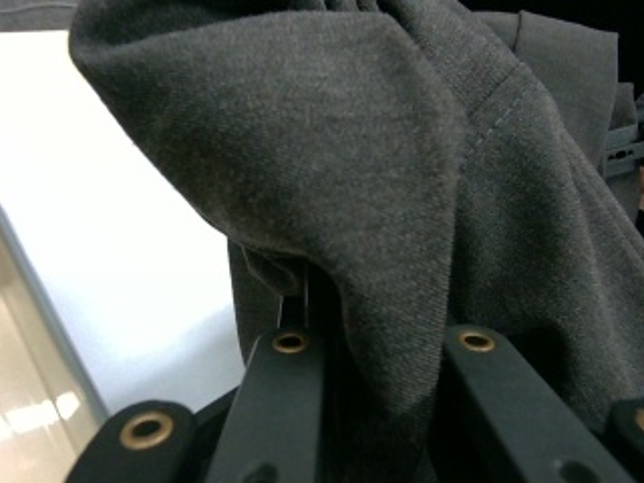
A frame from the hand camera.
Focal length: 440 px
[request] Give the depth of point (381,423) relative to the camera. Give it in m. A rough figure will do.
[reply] About 0.07m.
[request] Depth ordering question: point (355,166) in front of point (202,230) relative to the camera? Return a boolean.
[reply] True
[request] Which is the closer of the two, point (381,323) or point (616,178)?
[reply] Point (381,323).
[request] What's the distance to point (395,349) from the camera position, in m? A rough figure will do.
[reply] About 0.07m.
